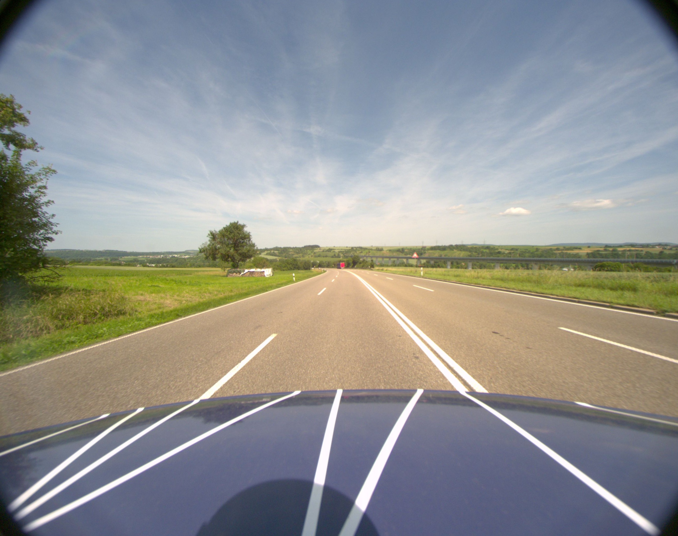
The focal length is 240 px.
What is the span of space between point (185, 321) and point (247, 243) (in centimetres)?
4484

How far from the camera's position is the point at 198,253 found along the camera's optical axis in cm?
4857

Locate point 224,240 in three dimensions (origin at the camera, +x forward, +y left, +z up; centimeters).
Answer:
(4782, 2331, 598)

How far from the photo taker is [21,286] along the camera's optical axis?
21.9ft

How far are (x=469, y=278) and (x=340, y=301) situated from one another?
14342mm

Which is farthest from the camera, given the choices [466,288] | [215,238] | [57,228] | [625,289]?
[215,238]

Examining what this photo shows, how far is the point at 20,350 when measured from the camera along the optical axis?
537 centimetres

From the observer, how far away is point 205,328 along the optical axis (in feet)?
23.1

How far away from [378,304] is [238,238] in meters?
44.6

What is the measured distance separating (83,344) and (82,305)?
287 centimetres

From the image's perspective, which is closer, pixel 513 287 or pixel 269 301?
pixel 269 301

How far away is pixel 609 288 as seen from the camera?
9407 millimetres

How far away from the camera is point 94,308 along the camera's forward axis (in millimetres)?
7486

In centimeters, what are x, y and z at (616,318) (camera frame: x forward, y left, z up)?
(655, -760, -133)

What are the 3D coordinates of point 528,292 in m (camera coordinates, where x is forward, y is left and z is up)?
(10.99, -8.69, -1.02)

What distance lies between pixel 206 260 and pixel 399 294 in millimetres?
49046

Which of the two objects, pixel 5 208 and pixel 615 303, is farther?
pixel 615 303

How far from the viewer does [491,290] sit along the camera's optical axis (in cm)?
1338

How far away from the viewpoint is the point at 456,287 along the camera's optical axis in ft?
53.1

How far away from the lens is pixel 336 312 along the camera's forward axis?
8.64m

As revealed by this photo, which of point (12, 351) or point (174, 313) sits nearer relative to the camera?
point (12, 351)

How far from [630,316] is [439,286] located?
407 inches

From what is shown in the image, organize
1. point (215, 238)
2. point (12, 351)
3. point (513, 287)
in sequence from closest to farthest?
point (12, 351), point (513, 287), point (215, 238)
